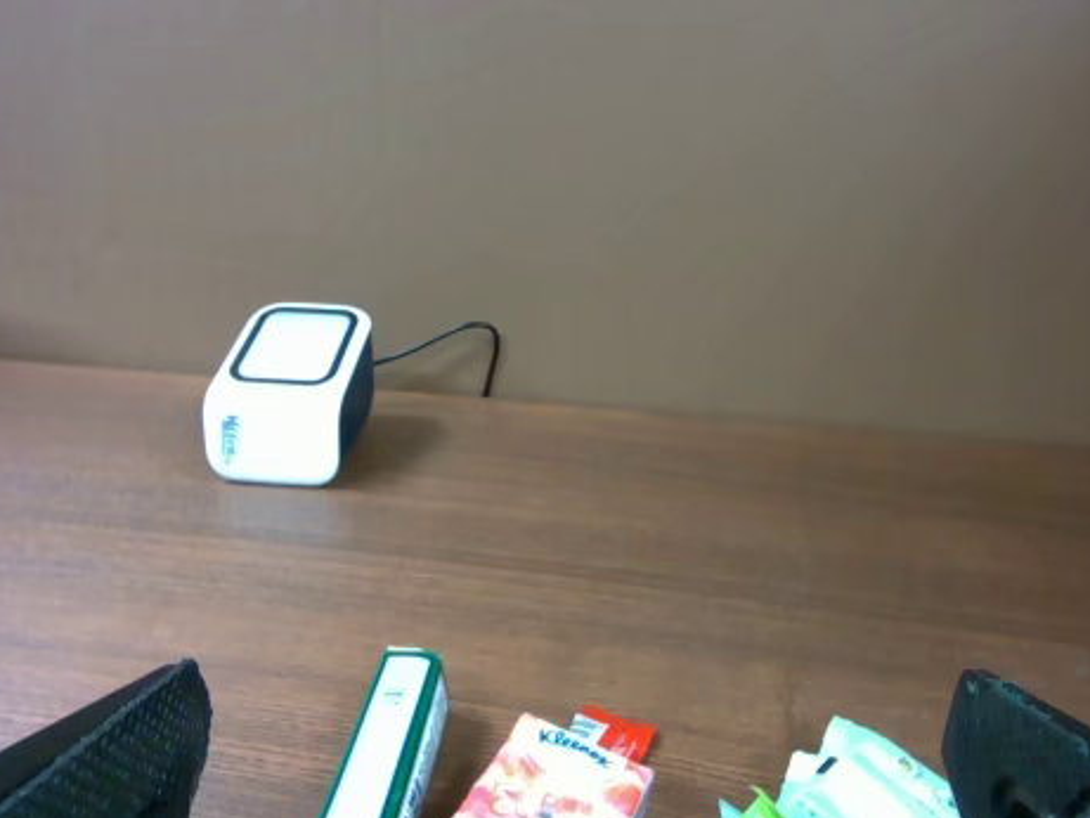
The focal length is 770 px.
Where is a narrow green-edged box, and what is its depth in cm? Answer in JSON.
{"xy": [372, 812], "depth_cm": 25.1}
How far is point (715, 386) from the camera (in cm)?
62.4
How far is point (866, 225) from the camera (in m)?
0.56
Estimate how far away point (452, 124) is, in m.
0.56
